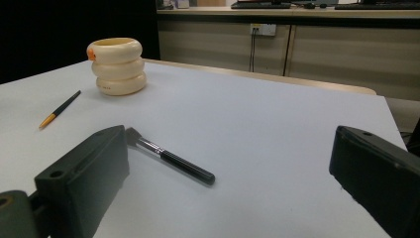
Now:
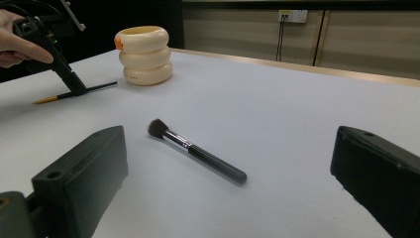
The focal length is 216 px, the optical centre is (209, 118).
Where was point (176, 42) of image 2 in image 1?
[152, 53]
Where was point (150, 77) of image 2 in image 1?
[123, 88]
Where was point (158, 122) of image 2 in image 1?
[132, 130]
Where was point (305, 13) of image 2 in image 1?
[274, 27]
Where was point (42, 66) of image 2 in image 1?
[7, 77]
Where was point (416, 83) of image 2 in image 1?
[365, 91]
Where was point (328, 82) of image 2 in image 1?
[291, 91]
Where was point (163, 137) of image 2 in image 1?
[136, 145]
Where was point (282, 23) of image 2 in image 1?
[254, 35]
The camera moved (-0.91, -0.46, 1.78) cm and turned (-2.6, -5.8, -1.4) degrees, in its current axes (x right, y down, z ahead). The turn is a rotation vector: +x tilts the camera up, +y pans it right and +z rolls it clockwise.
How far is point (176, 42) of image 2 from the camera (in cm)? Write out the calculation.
Same point in image 1: (152, 53)
Lens distortion: small
Without the rotation = (152, 53) rotated by (2.6, 5.8, 1.4) degrees = (176, 43)
Disparity in y = 43 - 42 = 1 px, too small to triangulate
Depth ≈ 147.3 cm
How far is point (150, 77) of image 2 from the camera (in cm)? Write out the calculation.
Same point in image 1: (123, 88)
Lens distortion: small
Without the rotation = (123, 88) rotated by (2.6, 5.8, 1.4) degrees = (148, 77)
Disparity in x = 148 - 150 = -2 px, too small to triangulate
Depth ≈ 41.9 cm
